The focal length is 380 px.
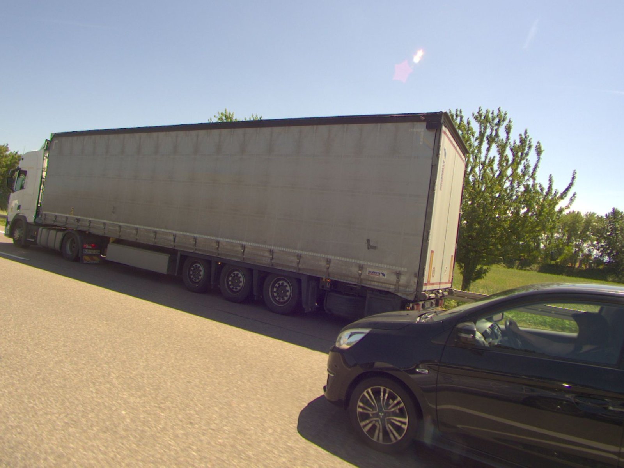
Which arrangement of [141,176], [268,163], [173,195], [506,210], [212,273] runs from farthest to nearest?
[506,210]
[141,176]
[173,195]
[212,273]
[268,163]

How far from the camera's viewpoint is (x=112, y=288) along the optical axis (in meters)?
8.67

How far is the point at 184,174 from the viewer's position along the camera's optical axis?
9.87 metres

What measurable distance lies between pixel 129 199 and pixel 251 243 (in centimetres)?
471

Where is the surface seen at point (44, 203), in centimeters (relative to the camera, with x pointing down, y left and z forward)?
(-102, 937, 1352)

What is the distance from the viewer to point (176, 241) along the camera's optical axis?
32.1ft

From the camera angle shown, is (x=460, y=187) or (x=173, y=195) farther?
(x=173, y=195)

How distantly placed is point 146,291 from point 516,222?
14.7 meters

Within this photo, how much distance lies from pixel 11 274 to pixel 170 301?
3918mm

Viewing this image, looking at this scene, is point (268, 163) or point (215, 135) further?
point (215, 135)

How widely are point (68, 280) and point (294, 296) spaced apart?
17.6 feet

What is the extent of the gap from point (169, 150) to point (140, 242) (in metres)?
2.55

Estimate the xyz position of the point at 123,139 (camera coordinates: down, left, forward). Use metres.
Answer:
(-2.65, 5.52, 11.34)

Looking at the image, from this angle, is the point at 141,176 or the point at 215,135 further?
the point at 141,176

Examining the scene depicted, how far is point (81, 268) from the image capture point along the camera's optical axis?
11381 millimetres

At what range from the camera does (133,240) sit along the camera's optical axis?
10.7 m

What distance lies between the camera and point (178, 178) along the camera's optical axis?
9.94 meters

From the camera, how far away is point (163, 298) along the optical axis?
8233mm

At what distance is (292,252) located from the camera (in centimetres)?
796

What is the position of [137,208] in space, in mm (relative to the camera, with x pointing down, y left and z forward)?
(-692, 4853, 10771)

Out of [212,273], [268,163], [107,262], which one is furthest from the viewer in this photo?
[107,262]

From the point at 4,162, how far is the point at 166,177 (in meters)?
44.8

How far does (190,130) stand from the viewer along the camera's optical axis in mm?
9899
